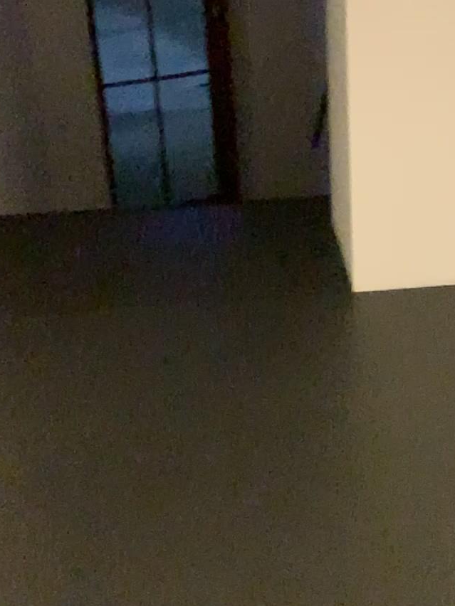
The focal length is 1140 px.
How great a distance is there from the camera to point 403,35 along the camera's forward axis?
305 cm

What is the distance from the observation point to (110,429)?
9.01 feet

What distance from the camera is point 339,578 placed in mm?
2190

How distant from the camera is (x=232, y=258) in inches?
145

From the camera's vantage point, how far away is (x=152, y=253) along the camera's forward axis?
149 inches

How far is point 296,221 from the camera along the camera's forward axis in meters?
4.00

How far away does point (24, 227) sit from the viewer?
4.10m

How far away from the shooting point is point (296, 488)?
8.11 feet

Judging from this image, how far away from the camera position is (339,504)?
2.41 meters
